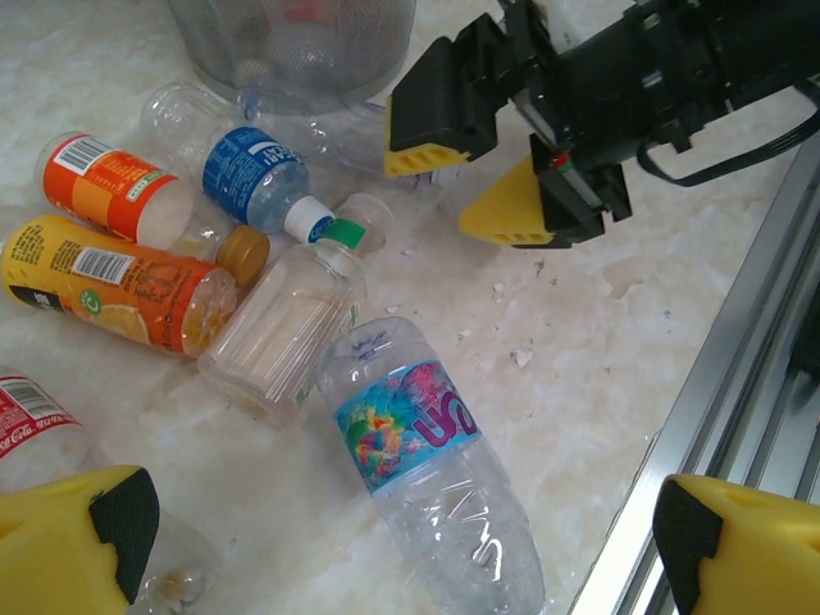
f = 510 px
I want to know how far the orange juice bottle @ [117, 288] is from the camera.
Answer: 0.291 metres.
i need the depth for the colourful-label bottle @ [410, 429]
Answer: 0.251 metres.
Along the gripper's pointing direction, how far is the fingertip plane from the red-and-white label bottle @ [28, 420]?
Answer: 0.135 metres.
teleop check: sideways distance from claw to the red-and-white label bottle @ [28, 420]?
Answer: 0.194 metres left.
How far do the fingertips need to slide left or right to match up with the orange juice bottle @ [117, 288]?
Answer: 0.168 metres left.
